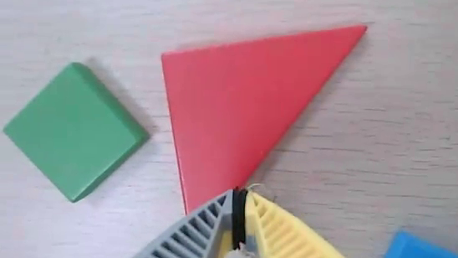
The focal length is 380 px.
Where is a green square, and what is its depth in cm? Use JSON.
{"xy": [73, 131], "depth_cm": 13.3}
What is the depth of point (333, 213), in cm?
14.1
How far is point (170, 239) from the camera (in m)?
0.100
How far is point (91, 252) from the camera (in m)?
0.147
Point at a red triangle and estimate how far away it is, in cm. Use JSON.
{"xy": [242, 103], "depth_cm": 13.2}
